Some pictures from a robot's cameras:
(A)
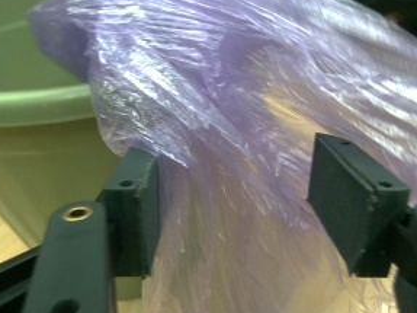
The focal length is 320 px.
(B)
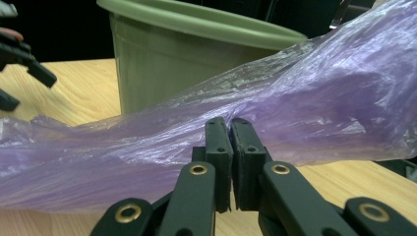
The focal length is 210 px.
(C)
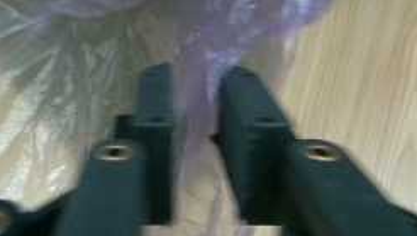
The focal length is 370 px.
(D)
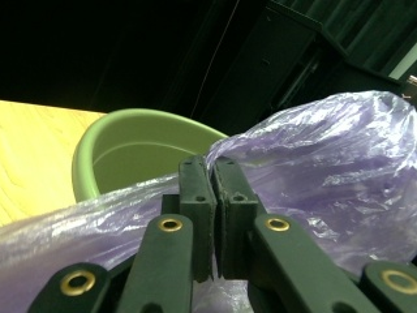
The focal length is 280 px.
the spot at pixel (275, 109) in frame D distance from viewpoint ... 2062 mm
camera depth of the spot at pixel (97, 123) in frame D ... 185 mm
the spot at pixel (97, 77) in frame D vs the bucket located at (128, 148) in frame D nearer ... the bucket located at (128, 148) in frame D
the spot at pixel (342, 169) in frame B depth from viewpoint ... 378 mm
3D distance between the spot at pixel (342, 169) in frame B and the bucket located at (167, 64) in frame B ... 368 mm
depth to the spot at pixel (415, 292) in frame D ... 53 mm
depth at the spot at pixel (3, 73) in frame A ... 251 mm
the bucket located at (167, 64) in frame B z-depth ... 170 mm
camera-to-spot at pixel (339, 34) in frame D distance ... 2015 mm
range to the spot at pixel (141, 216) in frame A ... 79 mm
